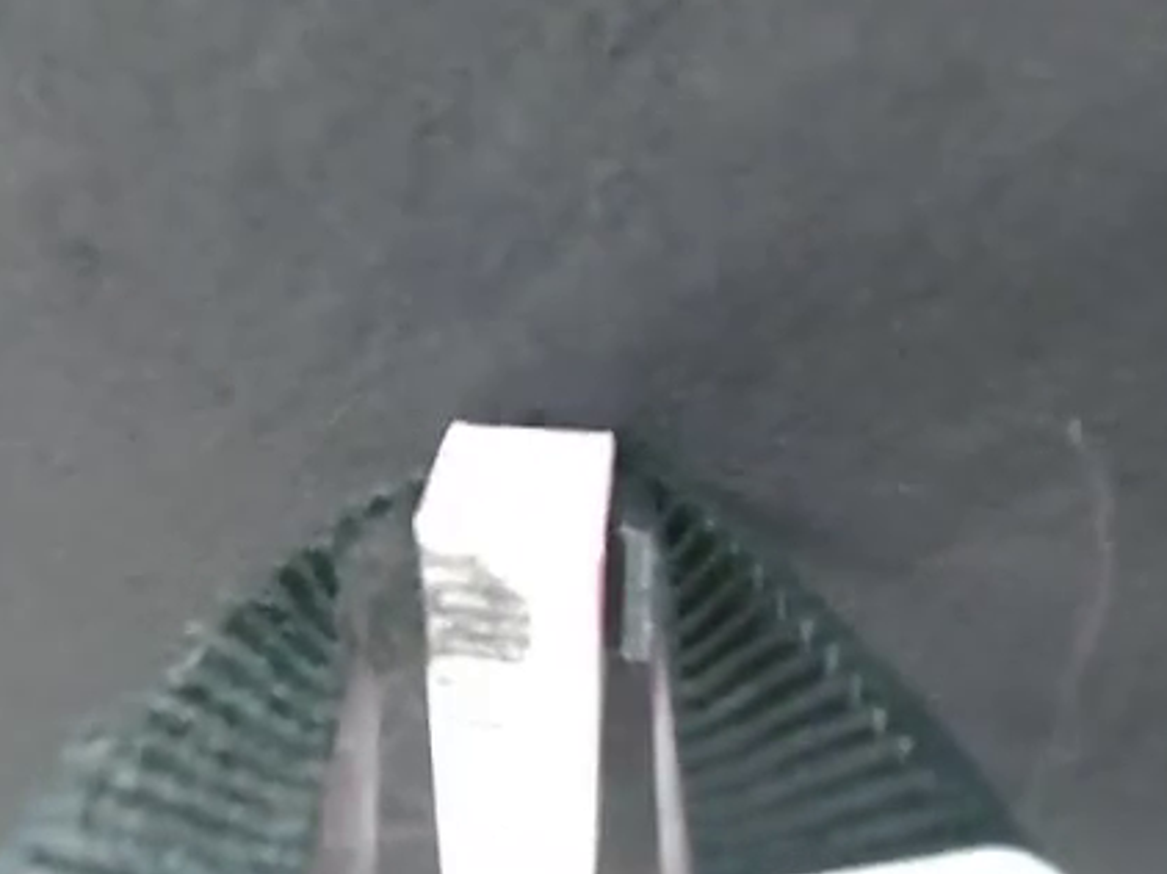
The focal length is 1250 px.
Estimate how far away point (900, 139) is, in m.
0.098
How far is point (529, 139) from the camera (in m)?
0.105
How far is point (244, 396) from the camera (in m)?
0.126
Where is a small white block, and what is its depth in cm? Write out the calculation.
Position in the image: (515, 667)
Edges: (428, 683), (602, 691)
Size in the image = sqrt((602 - 428)^2 + (691 - 683)^2) = 174 px
Actual size: about 1.8 cm
Depth = focal length * actual size / size in the image = 1250 * 1.8 / 174 = 12.9 cm
